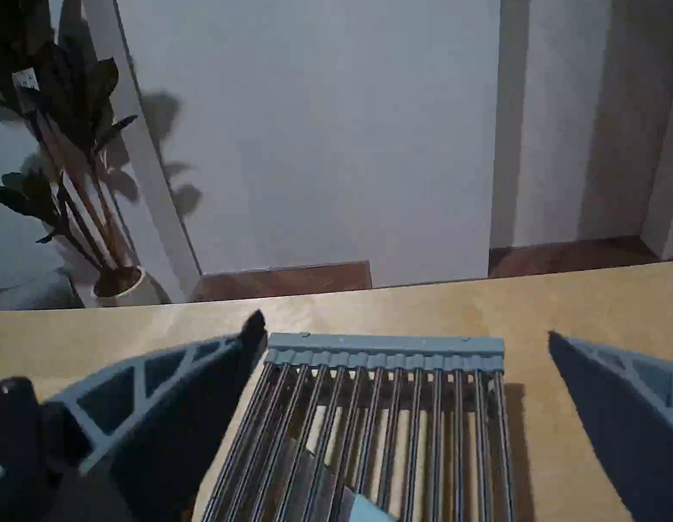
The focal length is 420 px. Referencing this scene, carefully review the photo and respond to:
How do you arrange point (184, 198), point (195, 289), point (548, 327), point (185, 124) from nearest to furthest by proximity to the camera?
point (548, 327) < point (185, 124) < point (184, 198) < point (195, 289)

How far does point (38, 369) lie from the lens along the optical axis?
540mm

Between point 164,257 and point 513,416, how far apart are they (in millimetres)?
1620

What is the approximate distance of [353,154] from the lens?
4.731 feet

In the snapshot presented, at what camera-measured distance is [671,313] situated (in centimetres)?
44.0

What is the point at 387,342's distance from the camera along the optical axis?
371 millimetres

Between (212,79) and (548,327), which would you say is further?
(212,79)

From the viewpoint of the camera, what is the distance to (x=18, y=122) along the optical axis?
4.783ft

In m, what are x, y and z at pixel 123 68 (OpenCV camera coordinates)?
(-0.782, -0.677, 1.466)

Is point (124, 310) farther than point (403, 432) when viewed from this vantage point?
Yes

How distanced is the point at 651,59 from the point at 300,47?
133.2 cm

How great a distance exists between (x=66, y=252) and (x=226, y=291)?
2.238 ft

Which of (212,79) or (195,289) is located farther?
(195,289)

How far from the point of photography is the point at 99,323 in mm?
600

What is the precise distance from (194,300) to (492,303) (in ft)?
5.22

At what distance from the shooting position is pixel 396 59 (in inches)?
48.84

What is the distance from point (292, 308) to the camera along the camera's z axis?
0.56 meters

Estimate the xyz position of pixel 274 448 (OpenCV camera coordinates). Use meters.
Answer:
(-0.049, 0.143, 0.328)

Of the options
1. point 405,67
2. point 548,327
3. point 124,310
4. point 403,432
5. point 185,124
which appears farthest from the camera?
point 185,124

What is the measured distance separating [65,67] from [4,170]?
0.83 m

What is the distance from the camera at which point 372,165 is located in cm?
145.9

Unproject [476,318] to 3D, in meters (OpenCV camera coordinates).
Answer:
(0.167, 0.073, 0.498)

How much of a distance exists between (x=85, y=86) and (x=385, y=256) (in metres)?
1.21
